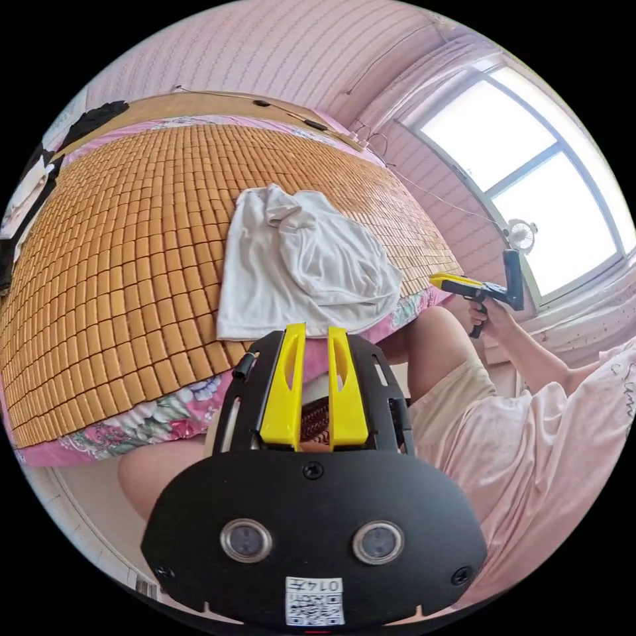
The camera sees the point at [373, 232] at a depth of 502 millimetres.
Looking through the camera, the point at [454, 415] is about 285 millimetres away.
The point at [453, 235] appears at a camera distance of 1248 millimetres.
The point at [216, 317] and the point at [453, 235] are 1796 millimetres apart.
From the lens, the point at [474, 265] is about 1190 millimetres away.
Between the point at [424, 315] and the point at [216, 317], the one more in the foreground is the point at [216, 317].
